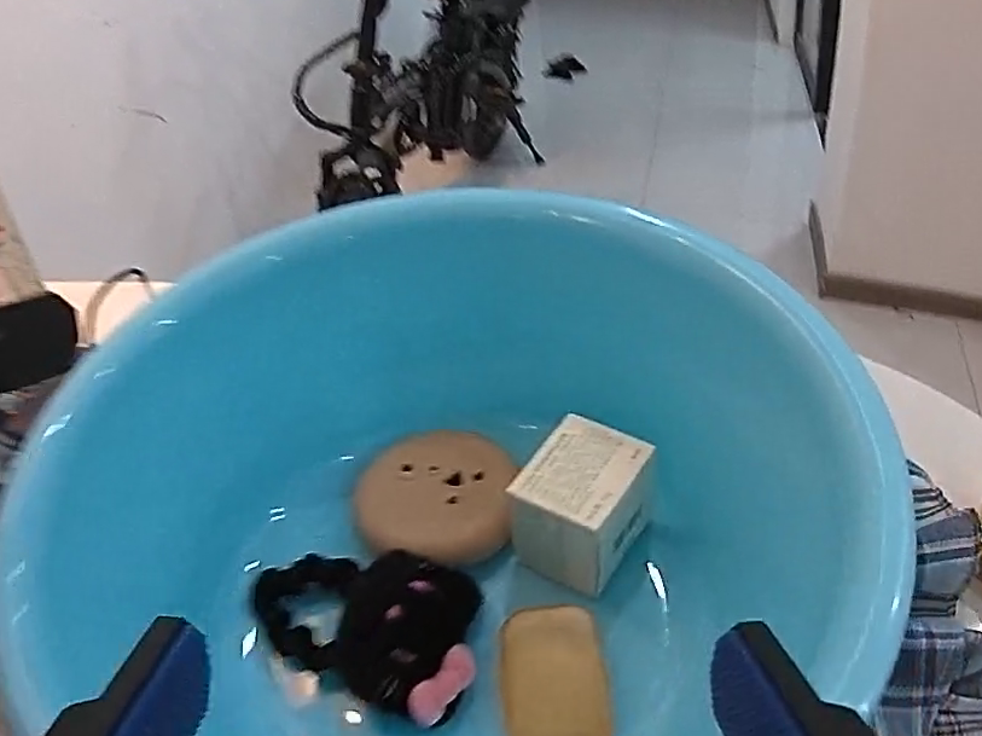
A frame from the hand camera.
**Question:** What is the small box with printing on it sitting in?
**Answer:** The small box is sitting in the big blue basin.

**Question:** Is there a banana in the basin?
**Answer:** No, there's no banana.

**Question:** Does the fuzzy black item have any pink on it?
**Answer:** Yes, the fuzzy black item has pink parts on it.

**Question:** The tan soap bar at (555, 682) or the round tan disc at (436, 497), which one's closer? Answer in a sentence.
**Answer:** Of the round tan disc at (436, 497) and the tan soap bar at (555, 682), the lower depth value goes to the tan soap bar.

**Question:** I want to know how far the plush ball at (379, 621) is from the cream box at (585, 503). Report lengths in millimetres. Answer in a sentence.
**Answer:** The Euclidean distance from the plush ball at (379, 621) to the cream box at (585, 503) measures 90 mm.

